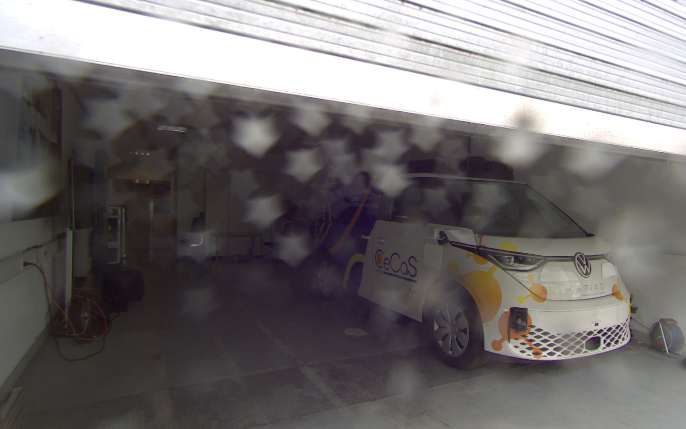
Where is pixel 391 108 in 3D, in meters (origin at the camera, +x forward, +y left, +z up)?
(1.04, -0.12, 0.26)

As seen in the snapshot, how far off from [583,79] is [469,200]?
98.4 inches

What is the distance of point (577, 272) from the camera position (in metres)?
3.63

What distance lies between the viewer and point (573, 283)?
11.7 feet

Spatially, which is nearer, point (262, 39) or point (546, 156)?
point (262, 39)

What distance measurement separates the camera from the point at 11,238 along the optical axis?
11.4 feet

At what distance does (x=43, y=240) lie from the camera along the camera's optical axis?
4.49 m

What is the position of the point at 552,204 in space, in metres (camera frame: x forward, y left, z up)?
(4.81, -2.47, 0.12)

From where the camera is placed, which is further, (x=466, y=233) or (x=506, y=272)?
(x=466, y=233)

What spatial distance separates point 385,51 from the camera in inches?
44.9

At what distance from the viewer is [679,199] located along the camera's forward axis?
4356mm

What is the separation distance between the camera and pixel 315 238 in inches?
269

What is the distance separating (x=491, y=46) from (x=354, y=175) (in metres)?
0.54

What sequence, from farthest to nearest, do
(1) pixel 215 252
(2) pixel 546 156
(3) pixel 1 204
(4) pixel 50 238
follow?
(1) pixel 215 252 > (4) pixel 50 238 > (3) pixel 1 204 > (2) pixel 546 156

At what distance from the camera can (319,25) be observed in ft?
3.41

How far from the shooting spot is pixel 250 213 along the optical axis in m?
11.8

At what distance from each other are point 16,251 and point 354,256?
3.51 metres

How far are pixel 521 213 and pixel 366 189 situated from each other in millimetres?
3361

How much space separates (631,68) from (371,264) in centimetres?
377

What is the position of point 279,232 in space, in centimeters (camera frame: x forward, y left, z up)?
(1099, 167, -46)

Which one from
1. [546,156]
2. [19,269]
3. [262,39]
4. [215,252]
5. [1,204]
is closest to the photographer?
[262,39]

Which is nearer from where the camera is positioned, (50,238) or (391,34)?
(391,34)

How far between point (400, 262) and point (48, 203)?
13.0ft
